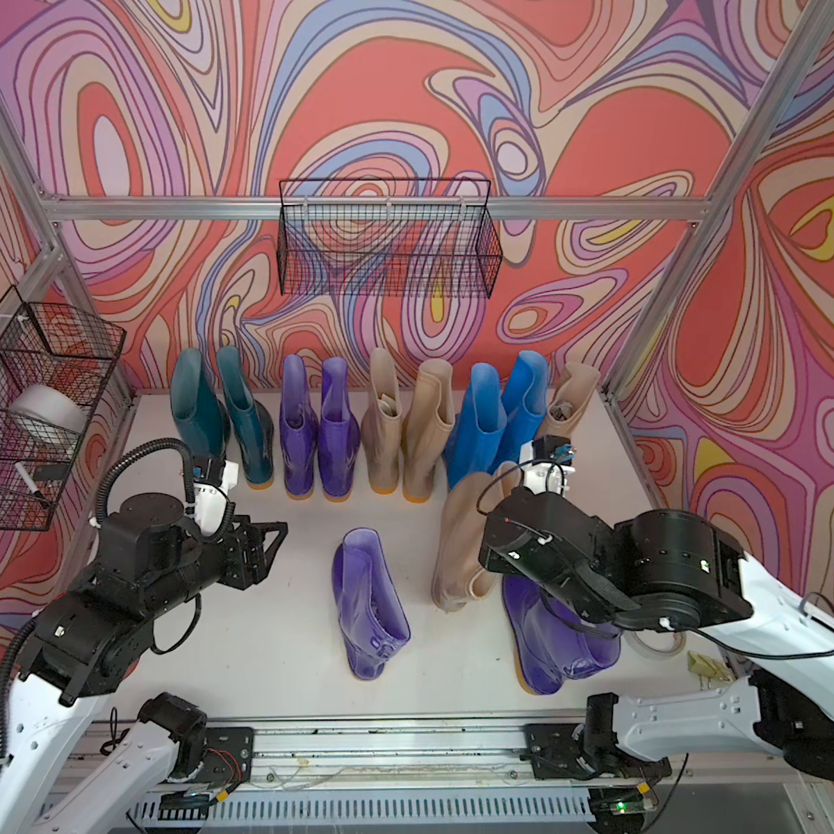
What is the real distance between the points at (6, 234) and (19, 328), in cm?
16.9
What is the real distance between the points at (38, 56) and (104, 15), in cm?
11.8
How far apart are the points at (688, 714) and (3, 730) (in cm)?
66.8
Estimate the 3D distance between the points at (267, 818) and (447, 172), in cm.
104.9
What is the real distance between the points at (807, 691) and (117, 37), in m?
1.103
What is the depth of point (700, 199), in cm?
91.4
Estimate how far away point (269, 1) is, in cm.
71.8
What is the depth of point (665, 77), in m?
0.786
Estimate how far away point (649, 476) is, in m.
1.125
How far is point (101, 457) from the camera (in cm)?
115.3
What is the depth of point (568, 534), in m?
0.390
